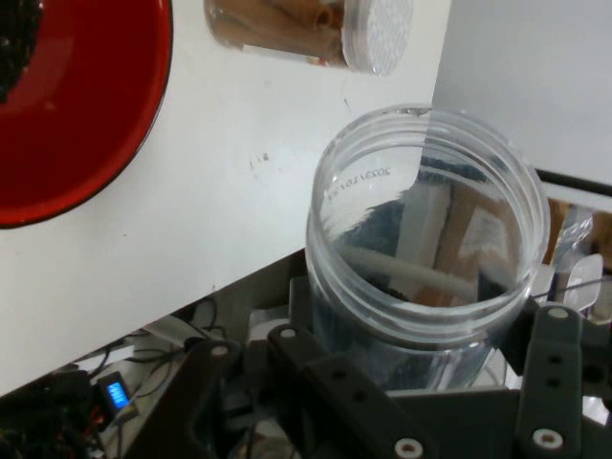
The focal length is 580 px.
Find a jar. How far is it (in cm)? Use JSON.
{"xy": [360, 35], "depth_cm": 32.8}
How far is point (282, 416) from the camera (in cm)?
13.7
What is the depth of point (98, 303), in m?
0.366
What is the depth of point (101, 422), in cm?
73.6
